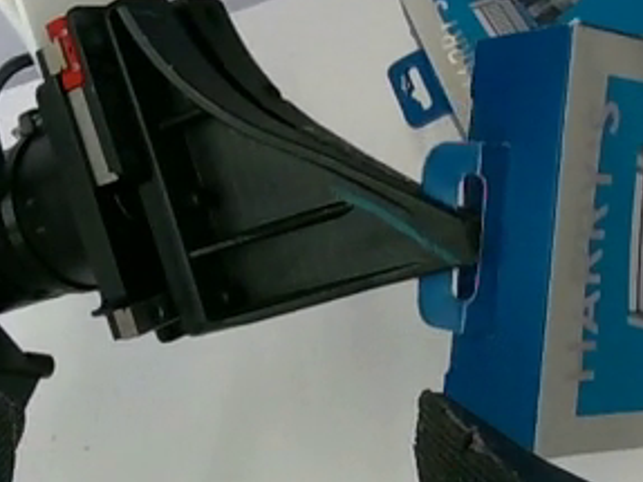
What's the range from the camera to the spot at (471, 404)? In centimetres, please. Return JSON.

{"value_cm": 23.5}

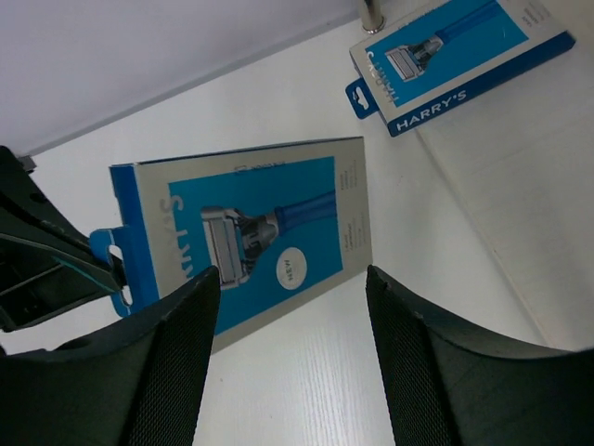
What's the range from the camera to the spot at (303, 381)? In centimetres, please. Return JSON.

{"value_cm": 42.9}

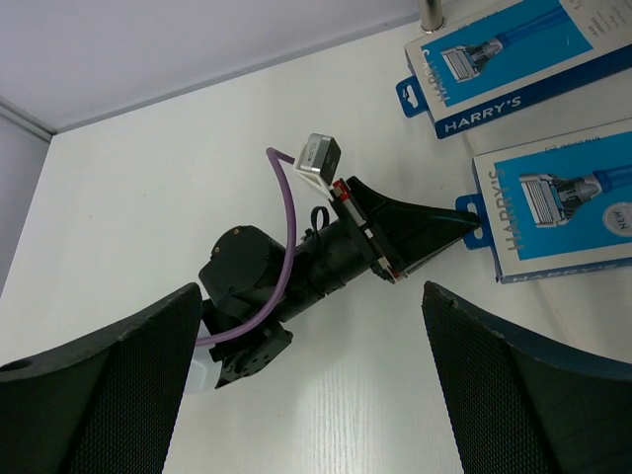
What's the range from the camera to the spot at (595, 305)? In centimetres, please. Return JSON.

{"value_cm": 36.0}

